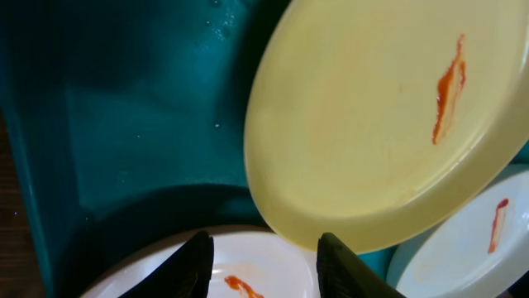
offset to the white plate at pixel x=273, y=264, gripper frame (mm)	right 5, down 70, forward 52
